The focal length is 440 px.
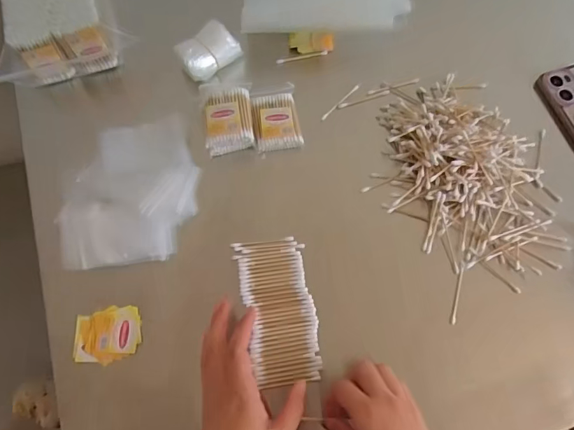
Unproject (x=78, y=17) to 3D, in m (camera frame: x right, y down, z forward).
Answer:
(-0.246, -0.233, 0.524)

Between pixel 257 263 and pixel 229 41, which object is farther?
pixel 229 41

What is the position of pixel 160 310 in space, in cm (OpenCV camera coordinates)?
(-13.7, 10.3, 47.9)

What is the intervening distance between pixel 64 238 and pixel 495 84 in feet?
2.318

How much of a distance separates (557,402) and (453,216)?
215mm

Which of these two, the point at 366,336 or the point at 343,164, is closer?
the point at 366,336

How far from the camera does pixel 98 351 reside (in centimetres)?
46.4

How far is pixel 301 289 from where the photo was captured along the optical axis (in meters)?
0.487

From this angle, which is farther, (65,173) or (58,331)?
(65,173)

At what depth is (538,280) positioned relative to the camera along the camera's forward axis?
0.491 metres

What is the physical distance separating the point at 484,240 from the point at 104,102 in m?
0.504

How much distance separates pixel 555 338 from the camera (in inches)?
18.57

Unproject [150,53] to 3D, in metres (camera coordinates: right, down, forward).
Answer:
(-0.185, -0.218, 0.599)

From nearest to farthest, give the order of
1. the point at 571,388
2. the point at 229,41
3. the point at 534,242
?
the point at 571,388
the point at 534,242
the point at 229,41

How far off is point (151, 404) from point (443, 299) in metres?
0.325

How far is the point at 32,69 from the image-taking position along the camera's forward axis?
0.544 metres

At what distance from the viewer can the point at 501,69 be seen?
0.755 m

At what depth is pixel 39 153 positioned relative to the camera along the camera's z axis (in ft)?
1.748

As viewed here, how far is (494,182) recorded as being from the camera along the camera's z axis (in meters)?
0.512

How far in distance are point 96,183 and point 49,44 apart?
17.9 centimetres

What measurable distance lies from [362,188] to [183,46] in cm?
28.4

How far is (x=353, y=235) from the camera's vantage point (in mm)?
519

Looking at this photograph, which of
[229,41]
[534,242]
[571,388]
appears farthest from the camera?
[229,41]
